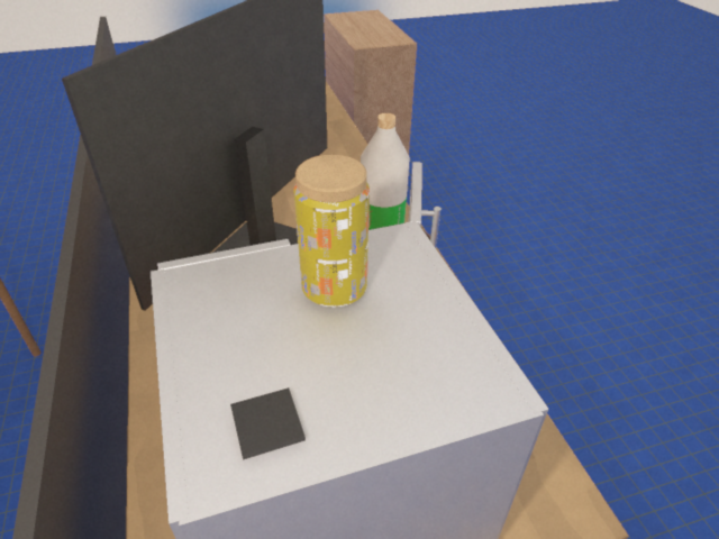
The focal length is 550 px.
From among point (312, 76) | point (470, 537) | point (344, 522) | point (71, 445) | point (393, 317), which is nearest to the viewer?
point (344, 522)

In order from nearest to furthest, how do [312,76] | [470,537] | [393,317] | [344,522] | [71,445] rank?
[344,522] < [393,317] < [470,537] < [71,445] < [312,76]

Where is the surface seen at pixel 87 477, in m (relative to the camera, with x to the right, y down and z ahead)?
(-0.382, 0.292, 0.775)

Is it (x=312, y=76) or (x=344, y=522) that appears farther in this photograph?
(x=312, y=76)

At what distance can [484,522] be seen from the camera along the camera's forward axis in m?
0.629

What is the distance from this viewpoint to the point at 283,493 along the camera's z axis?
44.8cm

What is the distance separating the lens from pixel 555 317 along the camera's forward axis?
2.100 m

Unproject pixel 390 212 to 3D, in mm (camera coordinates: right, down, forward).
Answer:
(57, -105, 1028)

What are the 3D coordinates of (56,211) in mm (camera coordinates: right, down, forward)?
(-1426, -272, 2603)

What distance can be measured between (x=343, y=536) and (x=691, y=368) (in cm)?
180.9

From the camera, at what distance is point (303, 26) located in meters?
1.046

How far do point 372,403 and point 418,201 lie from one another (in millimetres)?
348

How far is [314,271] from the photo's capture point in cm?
57.9

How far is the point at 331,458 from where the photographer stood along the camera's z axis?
0.472m

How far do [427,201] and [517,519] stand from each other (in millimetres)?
2075

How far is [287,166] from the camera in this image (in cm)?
114.3

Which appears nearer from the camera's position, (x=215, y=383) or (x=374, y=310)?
(x=215, y=383)

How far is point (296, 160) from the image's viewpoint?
3.833 feet

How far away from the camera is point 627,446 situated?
1.681 metres

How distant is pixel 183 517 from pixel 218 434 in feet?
0.249

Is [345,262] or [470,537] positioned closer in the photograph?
[345,262]

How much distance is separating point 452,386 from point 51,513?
0.477 m

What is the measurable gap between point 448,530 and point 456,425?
0.184 metres
